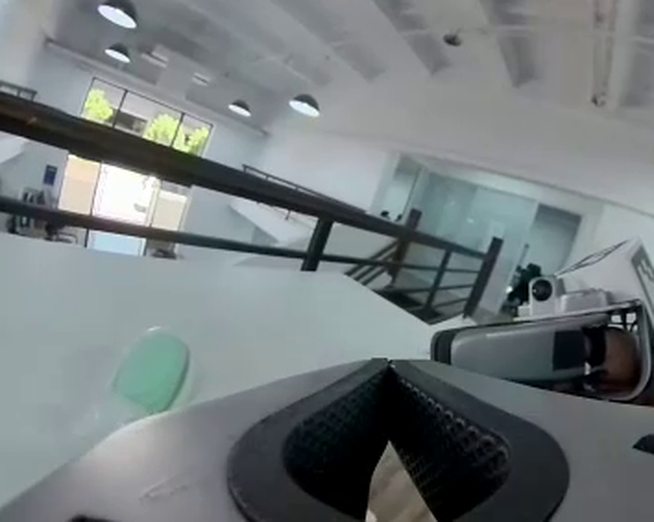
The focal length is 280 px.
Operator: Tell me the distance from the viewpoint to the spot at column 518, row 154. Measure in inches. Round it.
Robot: 137 in
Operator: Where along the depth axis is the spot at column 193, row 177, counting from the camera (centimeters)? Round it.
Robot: 82 cm
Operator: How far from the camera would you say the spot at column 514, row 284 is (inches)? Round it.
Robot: 239 in
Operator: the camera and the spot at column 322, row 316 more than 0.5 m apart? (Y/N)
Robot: Y
